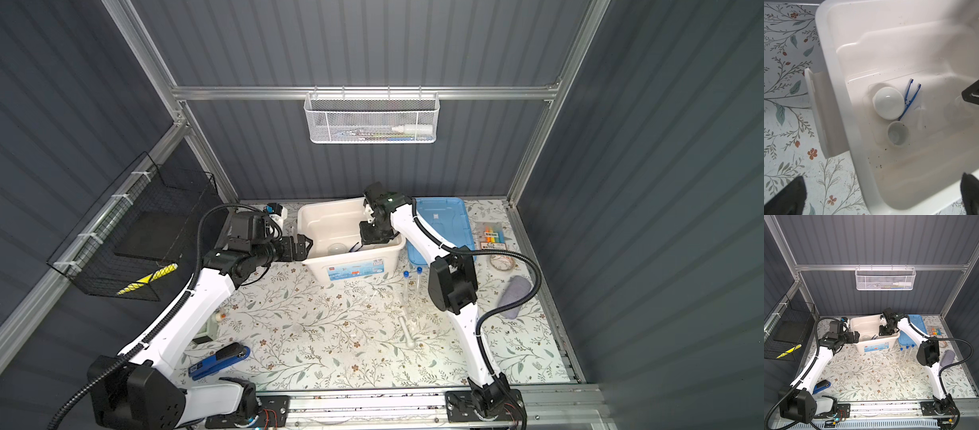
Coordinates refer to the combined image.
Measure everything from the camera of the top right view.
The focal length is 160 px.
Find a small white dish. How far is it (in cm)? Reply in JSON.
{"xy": [897, 133], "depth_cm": 29.5}
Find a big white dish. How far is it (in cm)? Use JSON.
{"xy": [888, 103], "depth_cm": 32.4}
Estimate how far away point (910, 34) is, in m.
0.292
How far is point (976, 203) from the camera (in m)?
0.081
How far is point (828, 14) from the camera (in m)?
0.186
